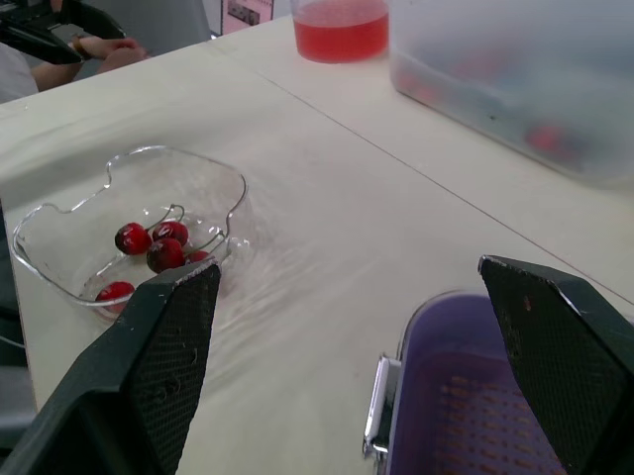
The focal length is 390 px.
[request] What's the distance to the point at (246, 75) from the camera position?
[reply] roughly 24.9 inches
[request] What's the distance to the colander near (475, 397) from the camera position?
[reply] roughly 9.0 inches
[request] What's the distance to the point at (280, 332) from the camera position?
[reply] roughly 11.6 inches
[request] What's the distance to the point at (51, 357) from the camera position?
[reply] roughly 11.8 inches
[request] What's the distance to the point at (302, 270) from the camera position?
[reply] roughly 13.3 inches
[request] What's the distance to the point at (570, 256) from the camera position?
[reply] roughly 12.5 inches
